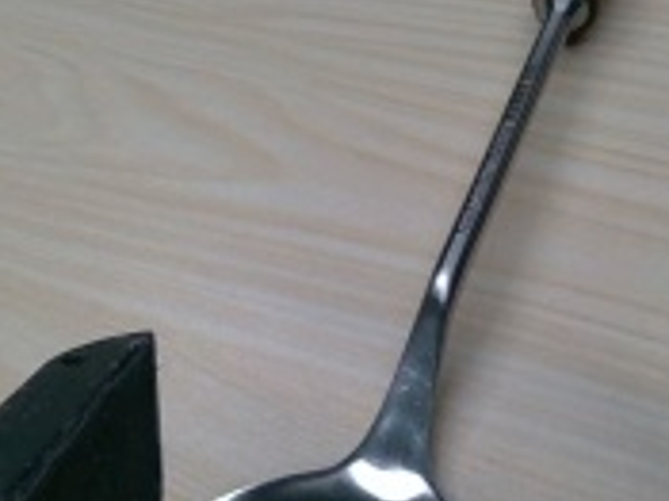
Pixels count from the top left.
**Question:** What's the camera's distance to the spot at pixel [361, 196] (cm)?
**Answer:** 20.5 cm.

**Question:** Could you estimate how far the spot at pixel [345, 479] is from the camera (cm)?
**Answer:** 15.2 cm.

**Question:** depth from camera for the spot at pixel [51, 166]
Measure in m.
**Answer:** 0.233 m.

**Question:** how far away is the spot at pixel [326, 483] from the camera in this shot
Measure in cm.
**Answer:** 15.2 cm.

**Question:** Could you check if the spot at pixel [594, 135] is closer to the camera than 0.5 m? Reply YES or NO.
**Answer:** YES.

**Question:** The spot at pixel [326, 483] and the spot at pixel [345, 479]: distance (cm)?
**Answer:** 0.4 cm.

